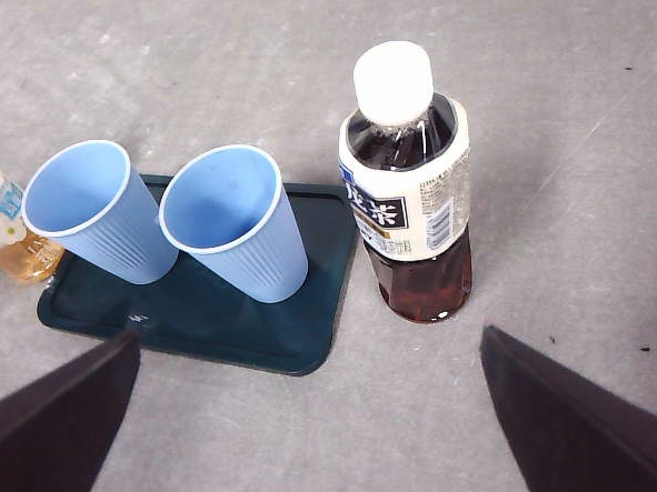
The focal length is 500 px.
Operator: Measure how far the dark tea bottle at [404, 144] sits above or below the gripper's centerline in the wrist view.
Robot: Just 2.7 cm up.
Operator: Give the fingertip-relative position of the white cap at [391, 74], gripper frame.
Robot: Move the gripper 3.2 cm right, 5.5 cm up and 10.7 cm forward.
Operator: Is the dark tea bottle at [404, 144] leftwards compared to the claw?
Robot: No.
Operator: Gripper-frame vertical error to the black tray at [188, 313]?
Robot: The up/down offset of the black tray at [188, 313] from the tool axis, in the gripper's frame, is 14.1 cm down.
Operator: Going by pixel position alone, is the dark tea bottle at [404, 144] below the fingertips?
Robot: No.
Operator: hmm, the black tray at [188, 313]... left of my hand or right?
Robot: left
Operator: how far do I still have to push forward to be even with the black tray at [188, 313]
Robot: 24.5 cm more.
